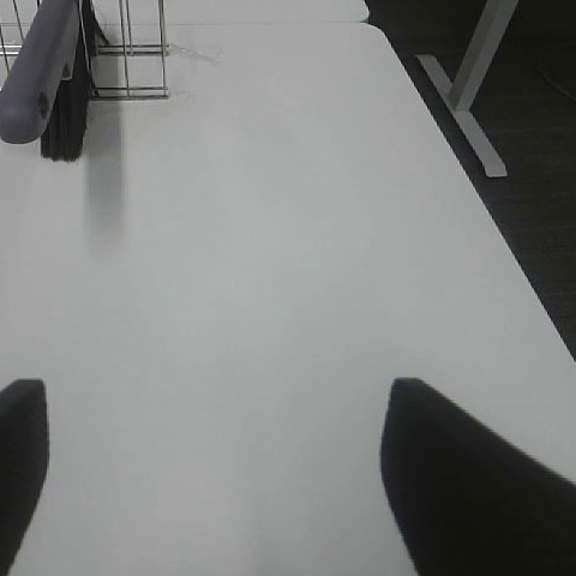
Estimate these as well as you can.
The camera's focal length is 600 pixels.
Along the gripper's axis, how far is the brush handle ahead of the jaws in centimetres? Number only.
31.3
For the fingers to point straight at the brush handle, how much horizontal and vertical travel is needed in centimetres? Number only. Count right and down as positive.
(-10.5, -5.6)
